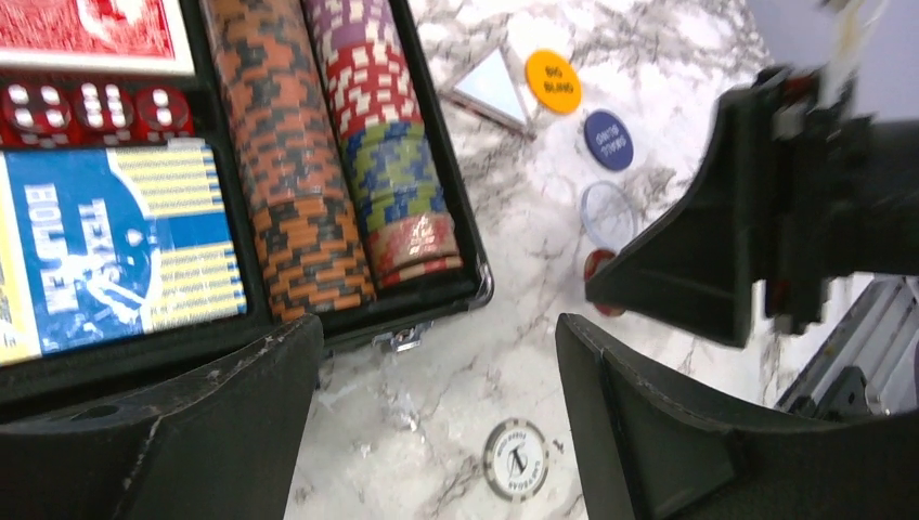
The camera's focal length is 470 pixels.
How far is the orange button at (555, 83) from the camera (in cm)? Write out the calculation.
Actual span ≈ 4.8 cm
Endpoints: (529, 57), (577, 105)
Apparent span = √((577 - 529)² + (105 - 57)²) = 68 px
Depth = focal length × actual span / apparent span = 470 × 4.8 / 68 = 33.2 cm
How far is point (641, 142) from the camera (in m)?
0.371
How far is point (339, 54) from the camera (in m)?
0.202
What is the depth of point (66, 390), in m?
0.130
